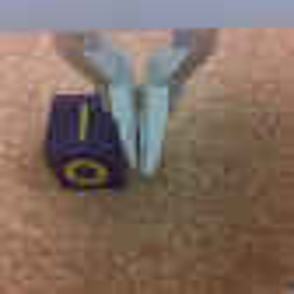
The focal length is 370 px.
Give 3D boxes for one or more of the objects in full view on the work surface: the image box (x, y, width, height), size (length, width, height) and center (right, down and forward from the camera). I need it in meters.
1. dark purple cube: [46, 94, 80, 95]; [0.036, 0.033, 0.045]; [-0.028, -0.002, 0.182] m

